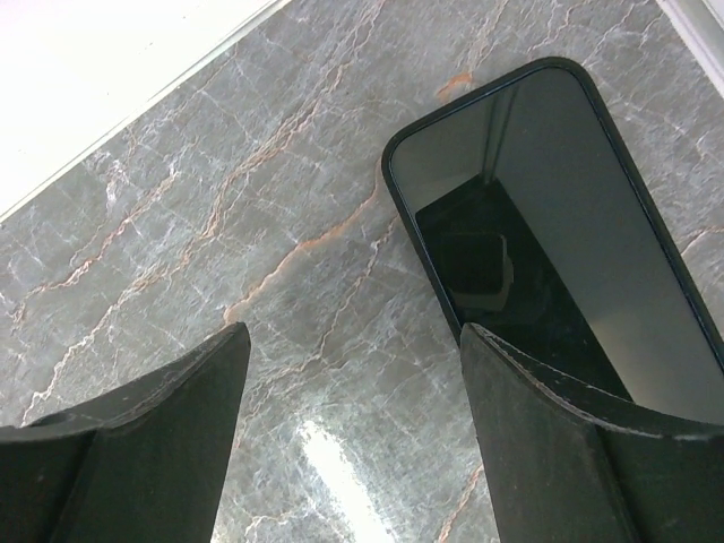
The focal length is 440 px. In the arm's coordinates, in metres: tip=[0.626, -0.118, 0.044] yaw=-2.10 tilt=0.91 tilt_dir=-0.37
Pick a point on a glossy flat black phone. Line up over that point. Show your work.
Glossy flat black phone: pixel (554, 238)
Going straight down, the gripper lands at: (367, 327)
Offset right in the picture ≈ 0.067 m
Offset up in the picture ≈ 0.032 m
Picture right, in the arm's axes = (cos(yaw), sin(yaw)) = (cos(-2.10), sin(-2.10)) = (-0.505, -0.863)
Picture up, in the arm's axes = (-sin(yaw), cos(yaw)) = (0.863, -0.505)
Move = offset right × picture right + offset up × picture up = 0.067 × (-0.505, -0.863) + 0.032 × (0.863, -0.505) = (-0.006, -0.074) m
New position = tip + move = (0.626, -0.118) + (-0.006, -0.074) = (0.620, -0.192) m
Length of the move = √((-0.006)² + (-0.074)²) = 0.074 m
Lined up before moving (within 0.02 m)? 0.074 ≥ 0.02, so no
